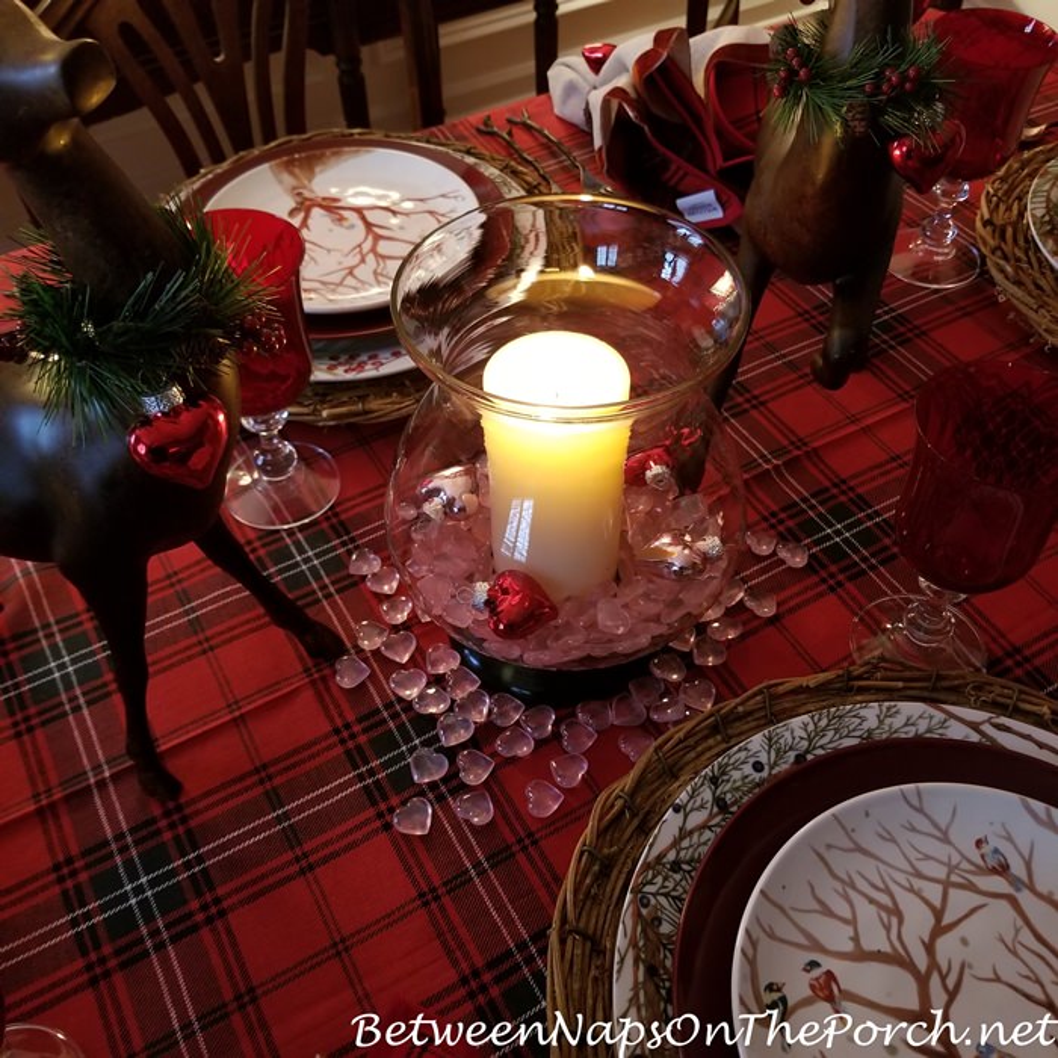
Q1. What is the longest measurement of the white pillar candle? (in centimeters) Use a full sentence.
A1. The actual length of the white pillar candle is close to 14.5 cm.

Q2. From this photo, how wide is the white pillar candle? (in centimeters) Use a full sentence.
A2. The true width of the white pillar candle is 7.3 cm.

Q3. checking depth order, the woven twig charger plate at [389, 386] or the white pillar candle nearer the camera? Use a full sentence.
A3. Depth-wise, of the woven twig charger plate at [389, 386] and the white pillar candle, the nearer is the white pillar candle.

